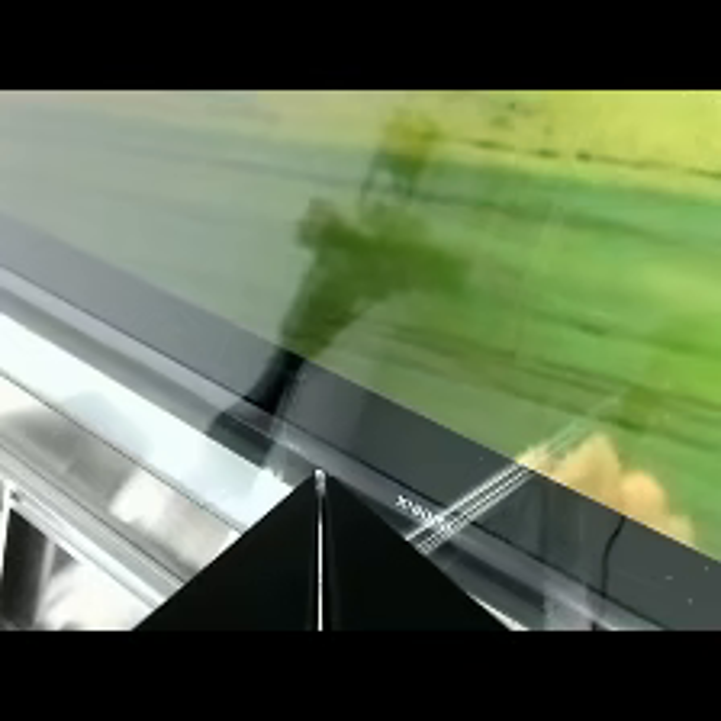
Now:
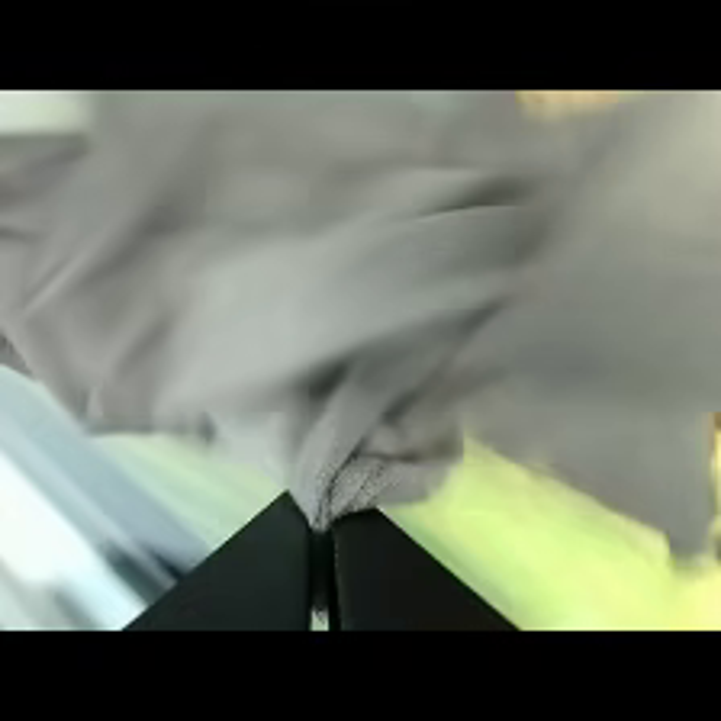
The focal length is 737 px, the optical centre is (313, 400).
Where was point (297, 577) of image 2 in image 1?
on the gripper
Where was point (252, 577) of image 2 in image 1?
on the gripper
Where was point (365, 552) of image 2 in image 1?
on the gripper
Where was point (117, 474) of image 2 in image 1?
[56, 249]
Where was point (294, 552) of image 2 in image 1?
on the gripper
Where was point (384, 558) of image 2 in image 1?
on the gripper
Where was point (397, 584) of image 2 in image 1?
on the gripper
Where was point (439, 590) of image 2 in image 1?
on the gripper
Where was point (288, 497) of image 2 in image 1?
on the gripper
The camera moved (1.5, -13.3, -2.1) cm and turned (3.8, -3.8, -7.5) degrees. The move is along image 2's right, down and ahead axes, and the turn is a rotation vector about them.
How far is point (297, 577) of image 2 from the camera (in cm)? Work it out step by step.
Same point in image 1: it moves with the camera, so can't triangulate
Depth ≈ 12.2 cm
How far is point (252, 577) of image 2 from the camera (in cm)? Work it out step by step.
Same point in image 1: it moves with the camera, so can't triangulate
Depth ≈ 11.4 cm
